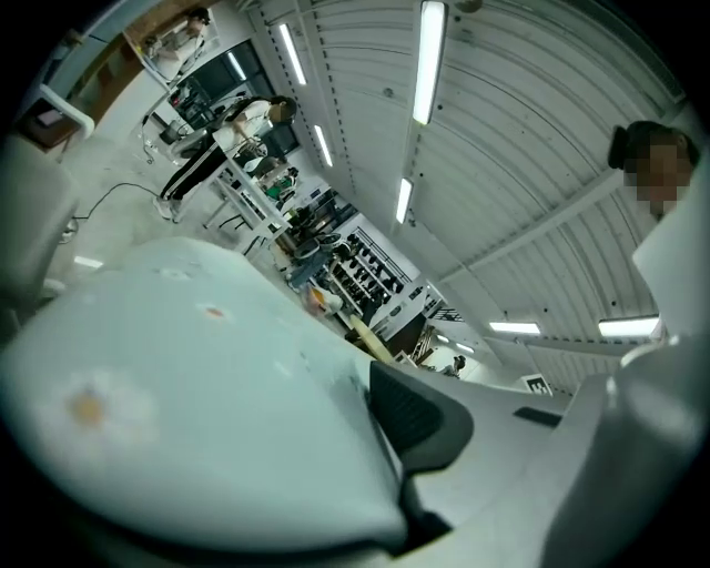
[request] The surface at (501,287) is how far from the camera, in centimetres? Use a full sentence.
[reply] The depth of the surface at (501,287) is 243.4cm.
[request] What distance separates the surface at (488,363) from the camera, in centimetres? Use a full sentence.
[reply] The depth of the surface at (488,363) is 402.5cm.
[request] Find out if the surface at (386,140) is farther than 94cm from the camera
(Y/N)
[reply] Y
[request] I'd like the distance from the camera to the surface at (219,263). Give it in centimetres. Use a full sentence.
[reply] The surface at (219,263) lies at roughly 31.9cm from the camera.
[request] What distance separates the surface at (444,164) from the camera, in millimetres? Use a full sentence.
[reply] The distance between the lens and the surface at (444,164) is 1860mm.
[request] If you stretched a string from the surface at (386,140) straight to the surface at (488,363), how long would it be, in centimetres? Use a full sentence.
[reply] From the surface at (386,140) to the surface at (488,363) it is 629.2cm.
